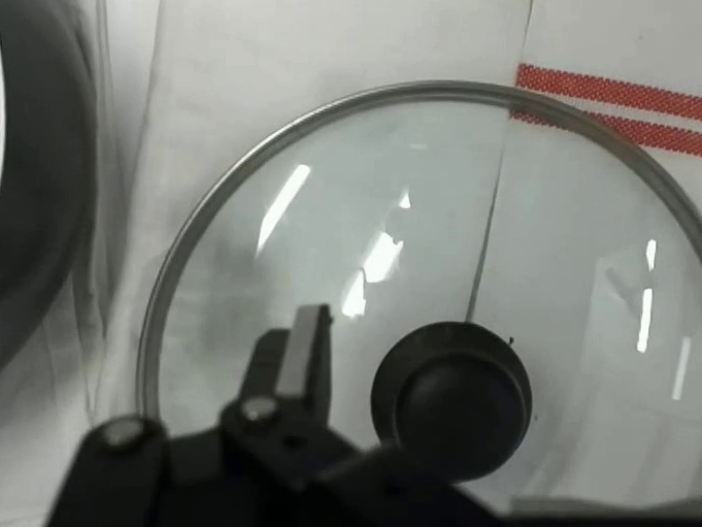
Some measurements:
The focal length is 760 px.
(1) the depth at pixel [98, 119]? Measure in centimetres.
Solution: 31.3 centimeters
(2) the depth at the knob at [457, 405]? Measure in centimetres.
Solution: 26.0 centimeters
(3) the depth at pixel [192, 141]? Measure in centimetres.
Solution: 31.0 centimeters
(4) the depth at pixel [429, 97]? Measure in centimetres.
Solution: 30.6 centimeters
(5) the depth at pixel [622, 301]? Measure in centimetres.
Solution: 30.7 centimeters
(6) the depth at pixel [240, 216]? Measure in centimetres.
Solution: 31.1 centimeters
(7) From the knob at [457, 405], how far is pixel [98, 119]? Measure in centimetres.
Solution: 18.4 centimeters
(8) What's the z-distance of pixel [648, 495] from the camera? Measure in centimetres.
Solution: 31.0 centimeters
